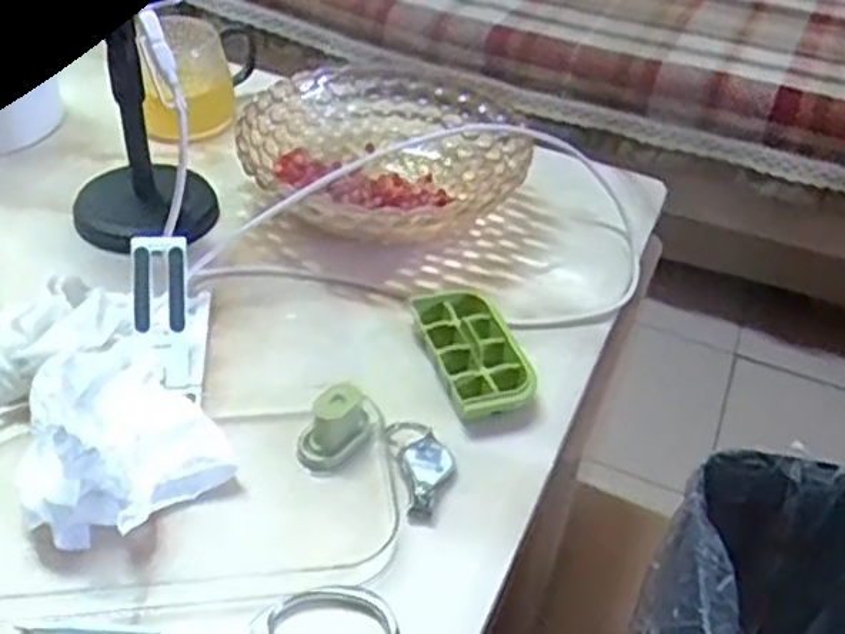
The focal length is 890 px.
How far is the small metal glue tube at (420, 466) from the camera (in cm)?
53.4
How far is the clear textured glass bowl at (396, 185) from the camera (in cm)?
73.4
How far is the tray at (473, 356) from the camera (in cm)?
60.5
